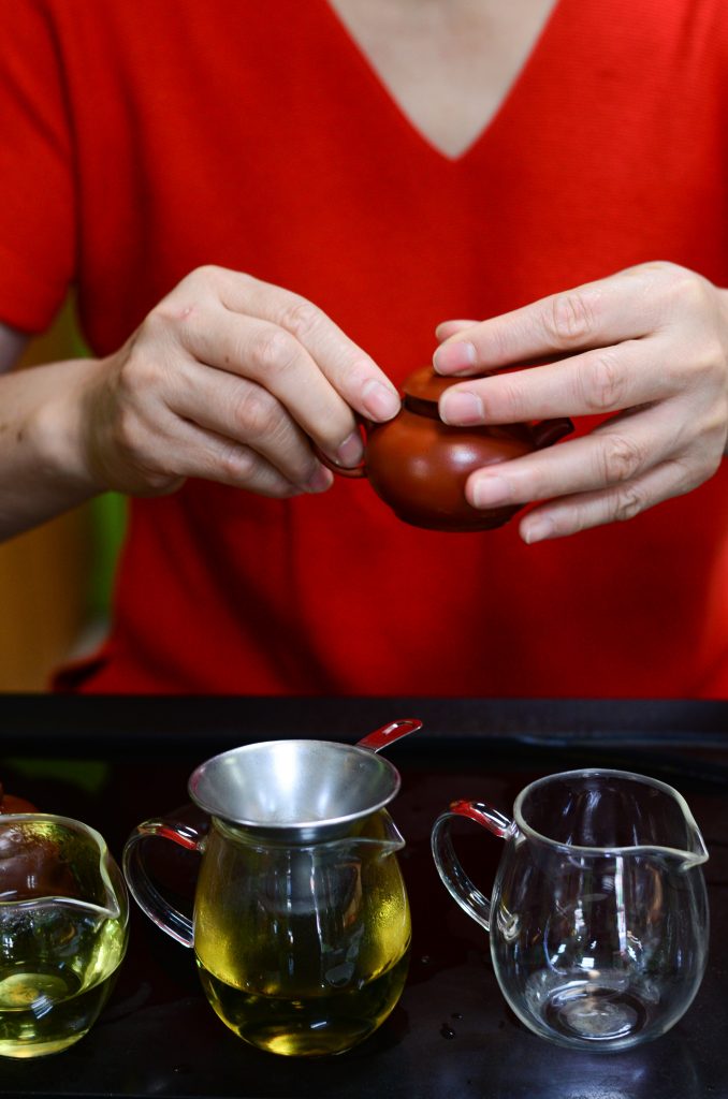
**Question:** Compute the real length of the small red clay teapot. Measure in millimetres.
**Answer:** about 94 millimetres

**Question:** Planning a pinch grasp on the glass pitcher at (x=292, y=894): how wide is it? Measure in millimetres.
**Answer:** about 103 millimetres

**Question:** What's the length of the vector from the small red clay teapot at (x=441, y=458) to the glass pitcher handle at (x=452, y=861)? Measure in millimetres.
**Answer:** about 152 millimetres

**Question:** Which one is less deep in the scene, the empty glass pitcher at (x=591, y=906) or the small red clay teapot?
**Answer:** the empty glass pitcher

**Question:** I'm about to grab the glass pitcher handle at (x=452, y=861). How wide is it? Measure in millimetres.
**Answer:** about 26 millimetres

